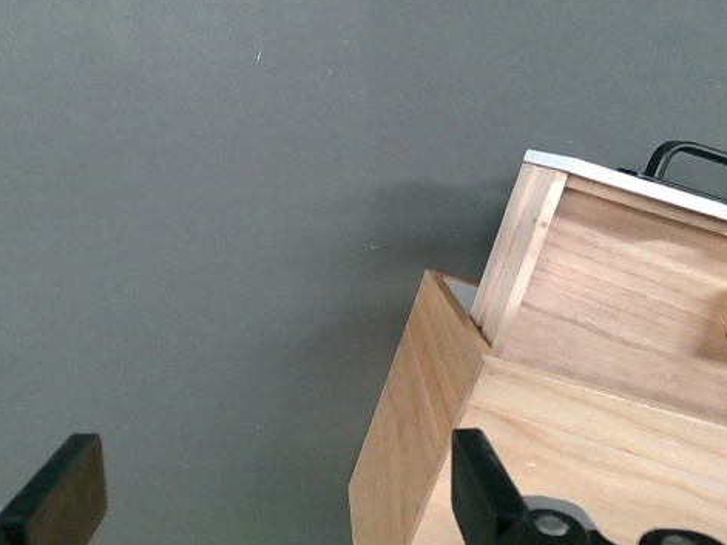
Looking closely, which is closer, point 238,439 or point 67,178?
point 67,178

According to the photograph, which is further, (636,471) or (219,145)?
(219,145)

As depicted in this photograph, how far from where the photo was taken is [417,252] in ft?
1.917

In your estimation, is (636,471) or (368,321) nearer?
(636,471)

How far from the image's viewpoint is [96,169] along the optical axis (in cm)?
53.5

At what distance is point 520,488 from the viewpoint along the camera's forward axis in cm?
40.8

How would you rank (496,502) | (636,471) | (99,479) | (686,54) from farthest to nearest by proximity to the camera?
(686,54) > (636,471) > (99,479) > (496,502)

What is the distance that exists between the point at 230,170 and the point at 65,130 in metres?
0.155

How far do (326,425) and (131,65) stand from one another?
0.401 metres

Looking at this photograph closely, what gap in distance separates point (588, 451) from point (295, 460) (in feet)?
1.091

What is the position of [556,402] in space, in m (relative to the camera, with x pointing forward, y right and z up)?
(0.393, 0.122, -0.082)

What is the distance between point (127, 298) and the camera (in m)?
0.574

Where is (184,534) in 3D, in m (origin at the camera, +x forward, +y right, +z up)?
(0.658, -0.198, -0.290)

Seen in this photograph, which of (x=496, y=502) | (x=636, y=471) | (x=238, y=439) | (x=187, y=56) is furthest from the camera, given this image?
(x=238, y=439)

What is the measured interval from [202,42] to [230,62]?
0.097ft

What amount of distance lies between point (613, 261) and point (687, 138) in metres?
0.198

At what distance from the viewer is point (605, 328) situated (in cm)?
48.0

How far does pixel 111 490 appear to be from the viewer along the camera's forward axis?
0.635m

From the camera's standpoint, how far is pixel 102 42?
1.652 ft

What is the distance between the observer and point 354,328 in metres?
0.602

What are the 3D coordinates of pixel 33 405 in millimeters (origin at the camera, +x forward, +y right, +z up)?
(600, -343, -138)

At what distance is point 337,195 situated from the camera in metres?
0.561

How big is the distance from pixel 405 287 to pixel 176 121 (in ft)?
0.879
